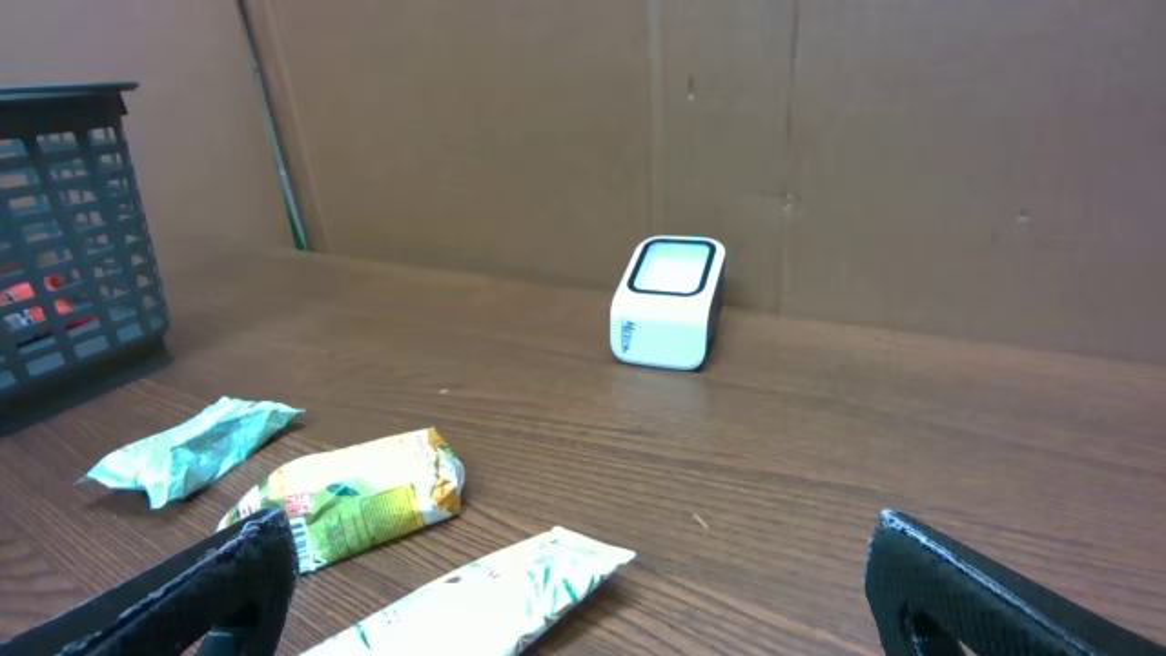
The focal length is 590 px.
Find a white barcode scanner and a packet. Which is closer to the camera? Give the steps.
White barcode scanner: at (665, 303), depth ≈ 52.2 cm
Packet: at (370, 491), depth ≈ 34.8 cm
Comparison: 34.8 < 52.2
Answer: packet
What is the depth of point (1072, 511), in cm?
34.4
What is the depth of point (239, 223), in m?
1.033
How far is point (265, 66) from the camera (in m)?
0.961
